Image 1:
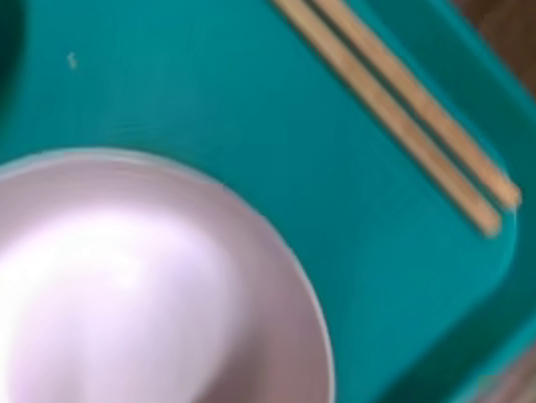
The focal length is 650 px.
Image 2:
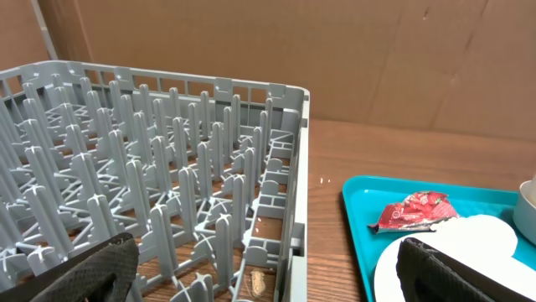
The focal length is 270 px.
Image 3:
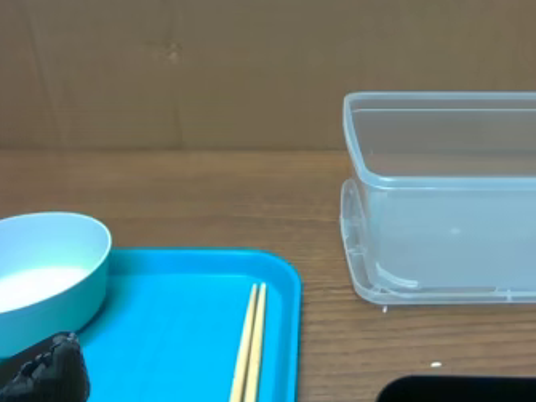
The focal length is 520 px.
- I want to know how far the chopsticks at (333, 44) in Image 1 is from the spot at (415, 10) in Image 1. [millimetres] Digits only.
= 27
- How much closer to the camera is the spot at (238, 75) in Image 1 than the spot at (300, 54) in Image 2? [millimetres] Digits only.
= 337
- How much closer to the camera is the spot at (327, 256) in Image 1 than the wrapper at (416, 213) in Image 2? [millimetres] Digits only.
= 122
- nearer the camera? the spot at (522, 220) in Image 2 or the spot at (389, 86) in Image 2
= spot at (522, 220) in Image 2
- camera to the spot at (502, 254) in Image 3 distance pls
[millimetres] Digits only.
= 365
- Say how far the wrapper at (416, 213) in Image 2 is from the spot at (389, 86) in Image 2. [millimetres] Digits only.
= 322
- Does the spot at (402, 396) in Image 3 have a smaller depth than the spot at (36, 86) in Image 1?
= no
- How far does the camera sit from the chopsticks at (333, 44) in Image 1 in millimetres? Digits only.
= 213
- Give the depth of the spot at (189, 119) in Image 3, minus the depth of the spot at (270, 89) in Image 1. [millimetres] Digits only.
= 422
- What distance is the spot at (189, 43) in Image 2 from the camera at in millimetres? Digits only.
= 551
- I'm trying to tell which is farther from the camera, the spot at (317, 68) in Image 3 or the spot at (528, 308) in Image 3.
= spot at (317, 68) in Image 3
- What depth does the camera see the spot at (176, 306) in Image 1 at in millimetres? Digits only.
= 205
